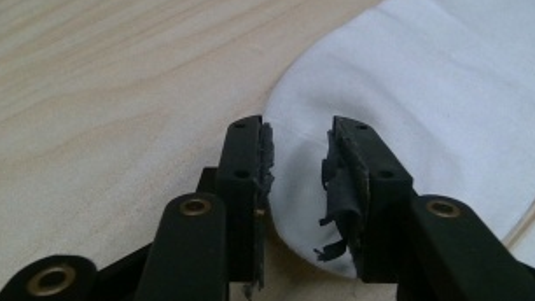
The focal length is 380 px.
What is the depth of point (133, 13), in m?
0.142
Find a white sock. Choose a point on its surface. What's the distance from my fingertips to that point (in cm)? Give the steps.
Where the fingertips would meet: at (298, 156), depth: about 11.4 cm
White sock: at (474, 65), depth: about 13.1 cm
Forward = object depth - fingertip depth = 13.1 - 11.4 = 1.7 cm
Right of the fingertips: about 6.3 cm
Down from the fingertips: about -3.0 cm
Total distance = sqrt(forward^2 + right^2 + down^2) = sqrt(1.7^2 + 6.3^2 + (-3.0)^2) = 7.2 cm
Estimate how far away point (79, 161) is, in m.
0.113
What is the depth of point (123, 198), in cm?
10.8
